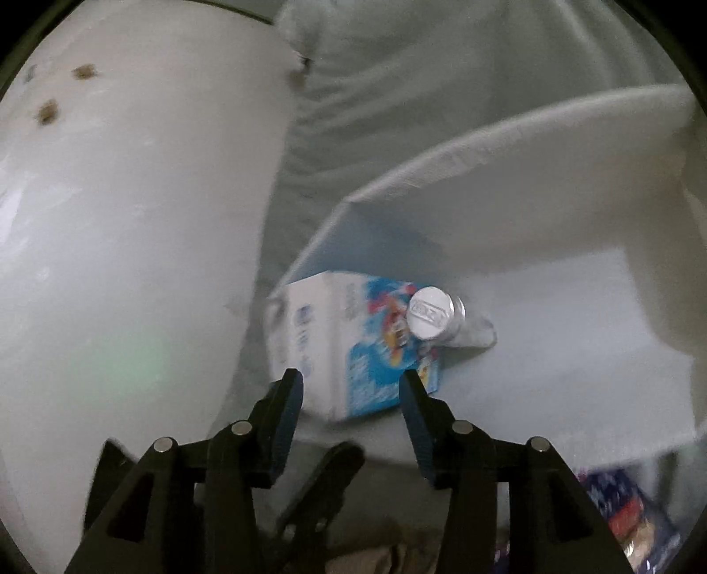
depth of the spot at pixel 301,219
Looking through the camera, the spot at pixel 301,219 is about 0.282 m away.
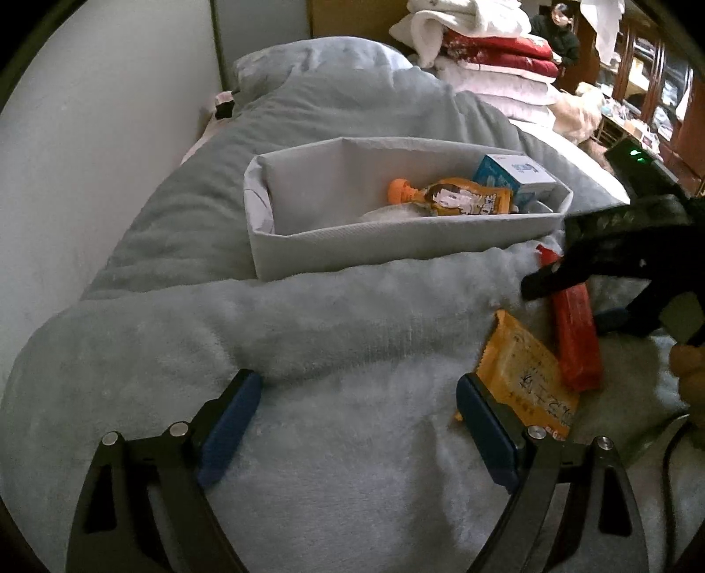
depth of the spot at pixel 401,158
Looking through the camera, the spot at pixel 401,158 is about 0.255 m away.
